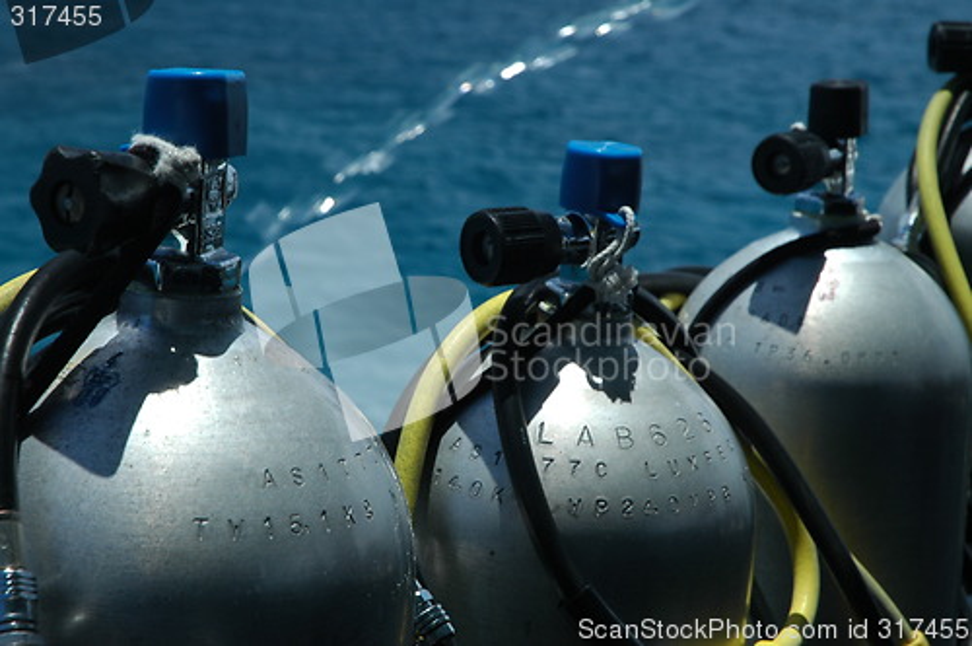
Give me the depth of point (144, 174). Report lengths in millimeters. 1127
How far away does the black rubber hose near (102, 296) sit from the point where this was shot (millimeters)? 1149
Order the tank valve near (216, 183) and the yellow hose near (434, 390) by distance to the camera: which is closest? tank valve
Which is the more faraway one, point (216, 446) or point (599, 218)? point (599, 218)
